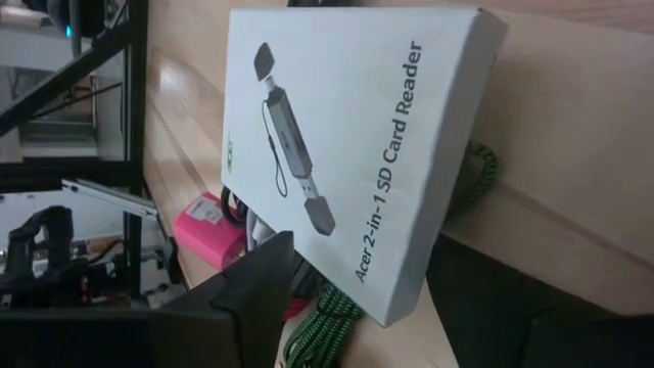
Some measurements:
From this vantage point, how far off is pixel x=83, y=168?
[A] 16.7cm
[B] 24.2cm
[C] 50.8cm
[D] 35.1cm
[C]
From this vantage point, how far off is the card-reader box at x=347, y=143?
[A] 9.9cm
[B] 6.2cm
[A]
From this vantage point, how far off is pixel x=605, y=87?
[A] 12.1cm
[B] 7.9cm
[B]
From this vantage point, how far off is pixel x=18, y=120?
[A] 43.1cm
[B] 74.5cm
[A]
From this vantage point, how far off is pixel x=441, y=246?
[A] 9.3cm
[B] 4.2cm
[C] 6.3cm
[A]
From this vantage point, how far off is pixel x=408, y=70?
[A] 8.1cm
[B] 2.3cm
[C] 1.2cm
[D] 4.4cm
[A]
Roughly how far is pixel x=605, y=87 from pixel x=463, y=237 in the actual scene?
[A] 8.8cm
[B] 5.6cm
[B]
What is the depth value of pixel x=463, y=237?
[A] 11.0cm
[B] 20.4cm
[A]
